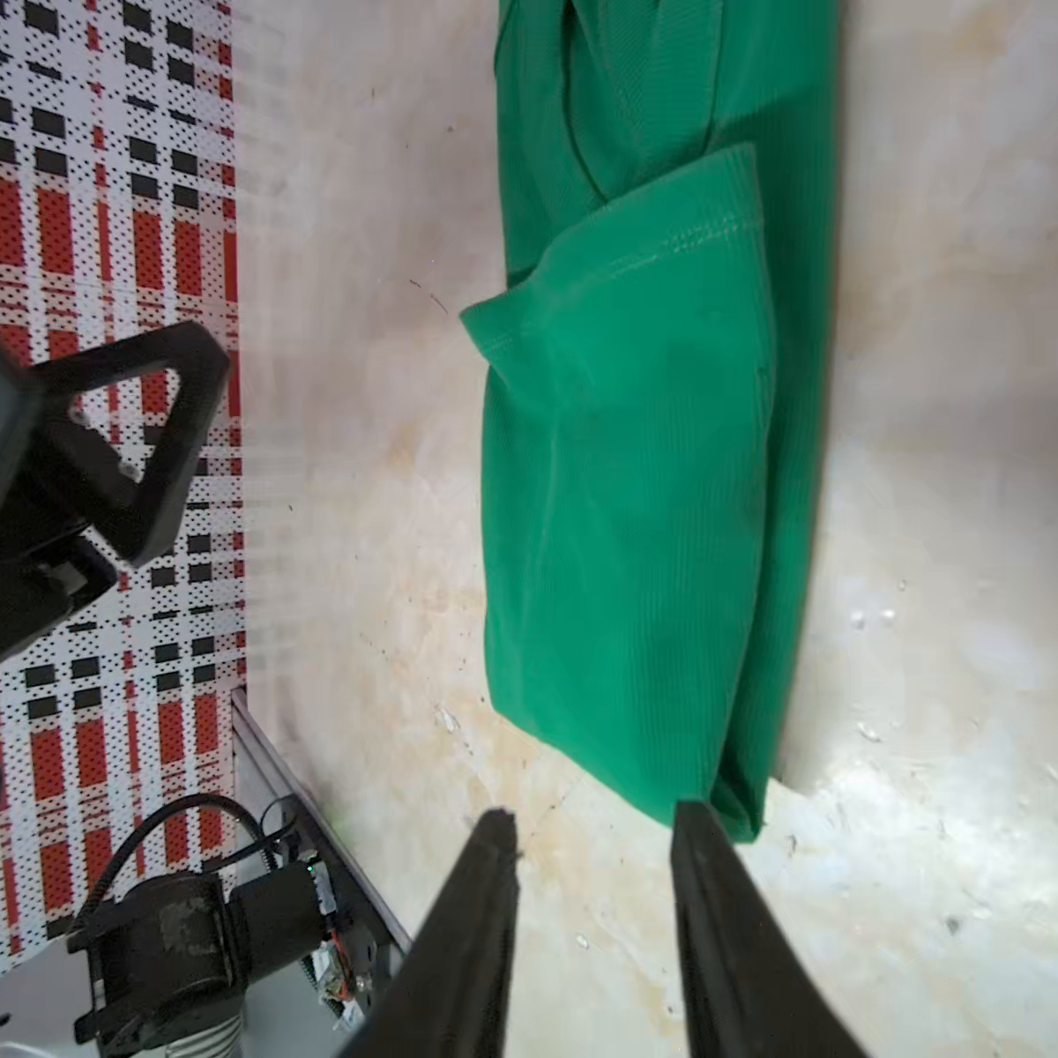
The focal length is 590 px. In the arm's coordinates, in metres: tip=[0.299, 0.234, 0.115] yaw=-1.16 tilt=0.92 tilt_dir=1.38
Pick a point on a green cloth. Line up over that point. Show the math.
Green cloth: pixel (650, 339)
Spot straight below the gripper: (859, 713)
Gap right in the image ≈ -0.039 m
Gap up in the image ≈ 0.096 m
Image right, in the arm's axes = (cos(yaw), sin(yaw)) = (cos(-1.16), sin(-1.16)) = (0.399, -0.917)
Image up, in the arm's axes = (-sin(yaw), cos(yaw)) = (0.917, 0.399)
Move = gap right × image right + gap up × image up = -0.039 × (0.399, -0.917) + 0.096 × (0.917, 0.399) = (0.072, 0.074) m
New position = tip + move = (0.299, 0.234) + (0.072, 0.074) = (0.371, 0.308) m
Length of the move = √(0.072² + 0.074²) = 0.103 m
Lined up before moving (within 0.02 m)? 0.103 ≥ 0.02, so no
